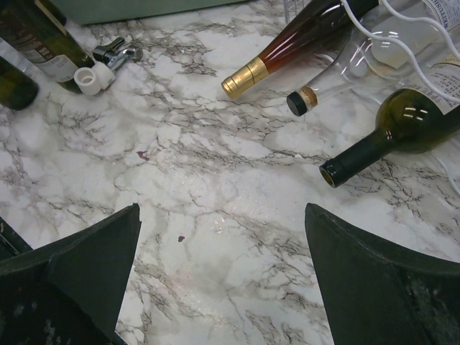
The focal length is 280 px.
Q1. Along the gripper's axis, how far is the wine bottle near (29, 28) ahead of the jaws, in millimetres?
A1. Moving straight along its axis, the tool tip reaches the level of the wine bottle near (29, 28) after 326 mm.

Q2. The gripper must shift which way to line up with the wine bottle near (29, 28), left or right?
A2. To bring the tool in line with the wine bottle near (29, 28), nudge it left.

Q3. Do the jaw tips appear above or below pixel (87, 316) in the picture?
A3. In the picture, the jaw tips are above pixel (87, 316).

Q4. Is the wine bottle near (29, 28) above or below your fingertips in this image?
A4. In the image, the wine bottle near (29, 28) is above the fingertips.

